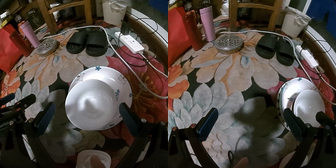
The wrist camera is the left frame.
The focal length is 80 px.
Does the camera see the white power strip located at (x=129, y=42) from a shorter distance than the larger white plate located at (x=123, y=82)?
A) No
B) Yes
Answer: A) No
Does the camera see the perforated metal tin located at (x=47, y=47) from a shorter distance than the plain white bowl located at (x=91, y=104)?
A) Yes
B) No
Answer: B) No
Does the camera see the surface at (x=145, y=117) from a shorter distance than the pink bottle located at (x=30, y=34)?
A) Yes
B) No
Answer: A) Yes
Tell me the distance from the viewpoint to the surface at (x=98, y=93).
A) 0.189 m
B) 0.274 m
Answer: A) 0.189 m
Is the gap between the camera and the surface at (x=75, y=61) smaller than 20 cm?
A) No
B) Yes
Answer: A) No
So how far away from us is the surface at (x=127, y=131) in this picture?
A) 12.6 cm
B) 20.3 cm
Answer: B) 20.3 cm
